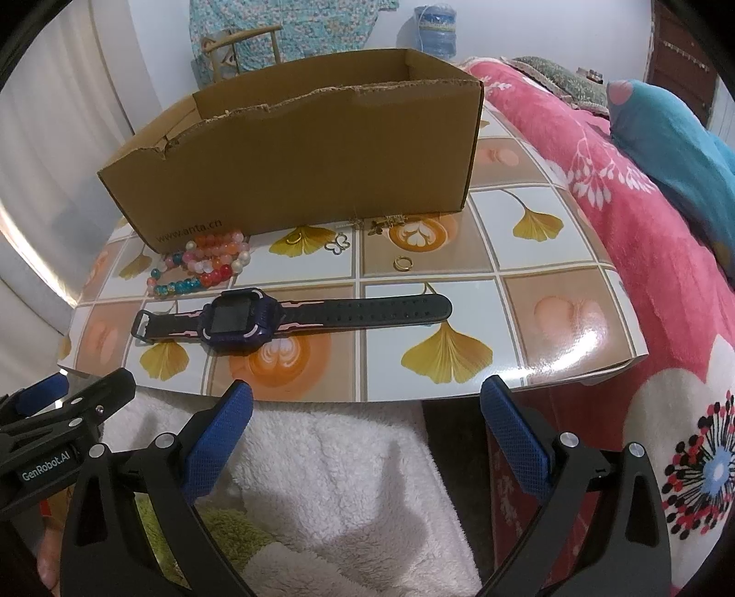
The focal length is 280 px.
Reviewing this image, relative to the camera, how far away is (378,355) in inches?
6.21

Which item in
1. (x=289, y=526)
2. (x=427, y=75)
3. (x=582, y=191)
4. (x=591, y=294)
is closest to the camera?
(x=289, y=526)

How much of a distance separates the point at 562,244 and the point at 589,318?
0.065m

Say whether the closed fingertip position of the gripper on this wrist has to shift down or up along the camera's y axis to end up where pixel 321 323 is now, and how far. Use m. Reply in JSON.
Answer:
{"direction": "up", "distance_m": 0.025}

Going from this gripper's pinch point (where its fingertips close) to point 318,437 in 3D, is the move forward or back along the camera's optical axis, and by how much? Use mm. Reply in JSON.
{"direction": "forward", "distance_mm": 21}

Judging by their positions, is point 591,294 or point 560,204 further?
point 560,204

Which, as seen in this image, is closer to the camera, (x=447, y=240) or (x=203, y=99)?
(x=447, y=240)

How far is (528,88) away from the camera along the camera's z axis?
0.353m

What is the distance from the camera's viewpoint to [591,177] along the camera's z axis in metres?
0.228

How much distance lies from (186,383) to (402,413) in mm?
143

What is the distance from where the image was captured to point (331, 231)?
0.711 feet

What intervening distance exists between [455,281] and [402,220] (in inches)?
2.74

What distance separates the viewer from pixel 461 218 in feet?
0.701

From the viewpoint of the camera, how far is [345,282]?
0.618ft

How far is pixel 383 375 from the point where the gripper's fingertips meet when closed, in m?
0.024

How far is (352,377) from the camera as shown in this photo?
0.152 metres

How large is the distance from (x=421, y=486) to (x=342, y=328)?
0.113 meters

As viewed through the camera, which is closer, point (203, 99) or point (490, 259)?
point (490, 259)

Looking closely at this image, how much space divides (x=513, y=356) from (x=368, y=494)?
0.387 feet

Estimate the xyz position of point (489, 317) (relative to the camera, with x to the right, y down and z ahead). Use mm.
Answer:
(78, 8, 164)

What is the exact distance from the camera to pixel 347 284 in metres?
0.187

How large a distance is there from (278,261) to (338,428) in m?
0.126

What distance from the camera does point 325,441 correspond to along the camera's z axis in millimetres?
149

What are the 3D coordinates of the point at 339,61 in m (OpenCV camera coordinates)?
(-0.033, -0.319, 0.269)

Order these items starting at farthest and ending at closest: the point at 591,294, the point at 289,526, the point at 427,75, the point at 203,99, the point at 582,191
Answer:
1. the point at 203,99
2. the point at 582,191
3. the point at 427,75
4. the point at 591,294
5. the point at 289,526

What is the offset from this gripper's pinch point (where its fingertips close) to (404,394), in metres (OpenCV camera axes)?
(0.020, 0.012, 0.015)

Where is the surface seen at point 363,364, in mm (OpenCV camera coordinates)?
(0, 34, 156)
